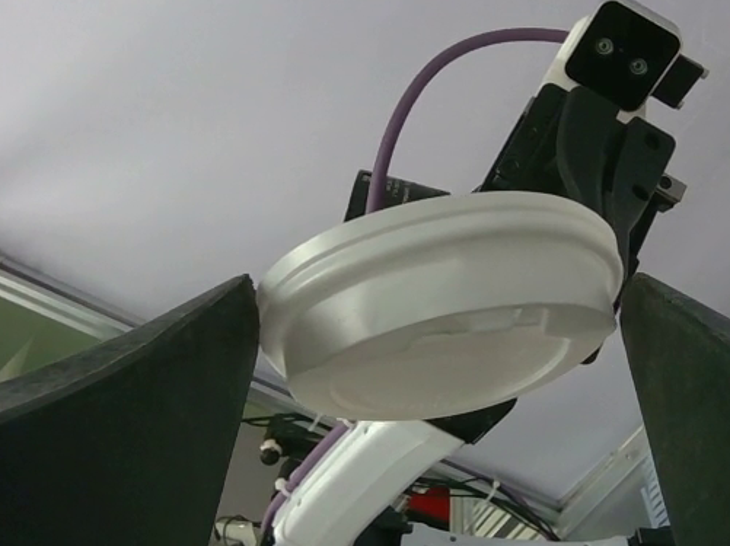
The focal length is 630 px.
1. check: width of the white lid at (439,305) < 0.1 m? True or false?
True.
